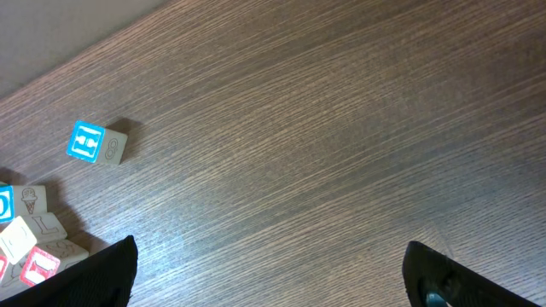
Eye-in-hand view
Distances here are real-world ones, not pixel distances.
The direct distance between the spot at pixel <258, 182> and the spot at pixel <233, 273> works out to 78 mm.
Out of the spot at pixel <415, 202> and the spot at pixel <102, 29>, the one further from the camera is the spot at pixel <102, 29>.
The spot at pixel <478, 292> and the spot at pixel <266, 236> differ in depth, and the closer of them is the spot at pixel <478, 292>.
